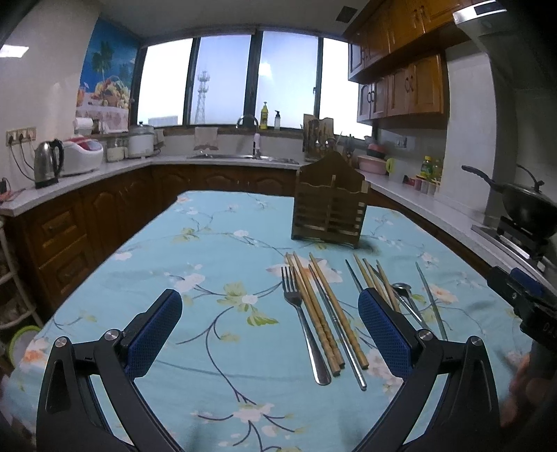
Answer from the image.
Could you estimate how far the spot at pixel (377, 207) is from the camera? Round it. 74 centimeters
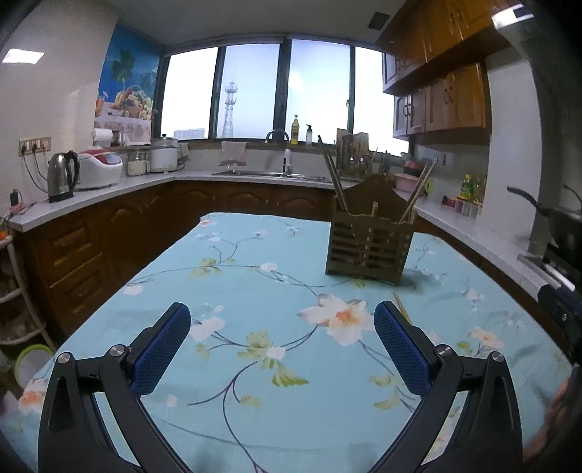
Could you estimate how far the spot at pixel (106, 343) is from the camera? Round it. 18 centimeters
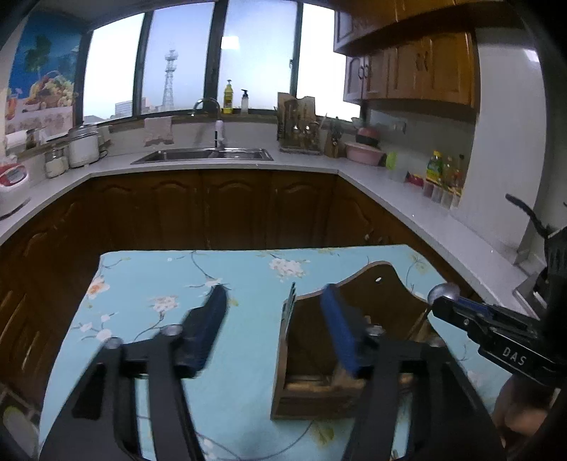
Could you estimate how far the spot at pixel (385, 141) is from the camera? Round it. 143 centimeters
